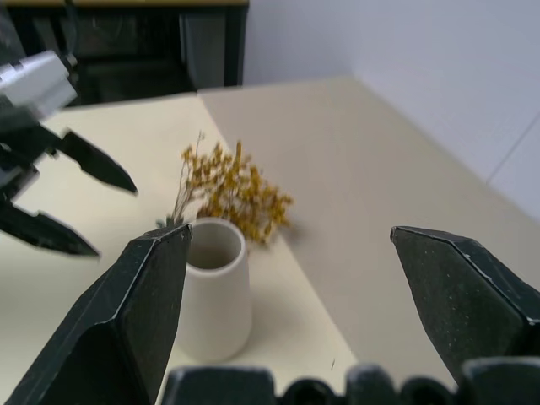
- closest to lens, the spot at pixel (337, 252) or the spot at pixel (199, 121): the spot at pixel (337, 252)
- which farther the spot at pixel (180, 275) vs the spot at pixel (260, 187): the spot at pixel (260, 187)
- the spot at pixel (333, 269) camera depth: 17 in
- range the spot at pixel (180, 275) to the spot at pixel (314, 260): 14 in
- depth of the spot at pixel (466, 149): 23 in
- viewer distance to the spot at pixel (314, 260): 17 in
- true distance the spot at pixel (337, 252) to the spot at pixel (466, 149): 13 in
